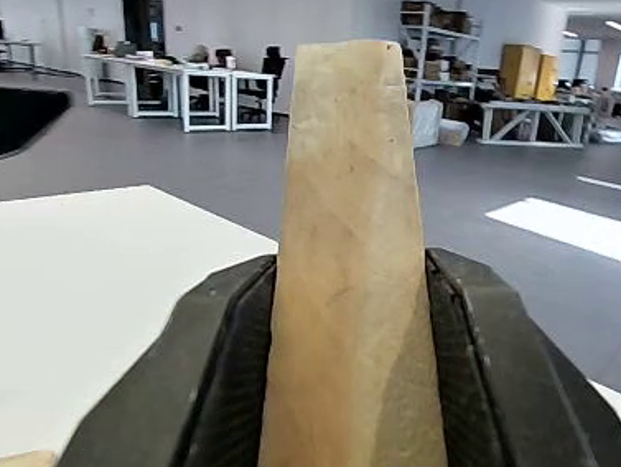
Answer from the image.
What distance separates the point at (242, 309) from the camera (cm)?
7 centimeters.
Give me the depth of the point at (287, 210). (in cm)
10 centimeters.
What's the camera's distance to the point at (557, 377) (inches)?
2 inches.
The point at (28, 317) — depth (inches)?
17 inches.
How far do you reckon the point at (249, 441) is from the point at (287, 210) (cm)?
4 centimeters.
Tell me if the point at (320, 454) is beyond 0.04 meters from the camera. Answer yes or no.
Yes.
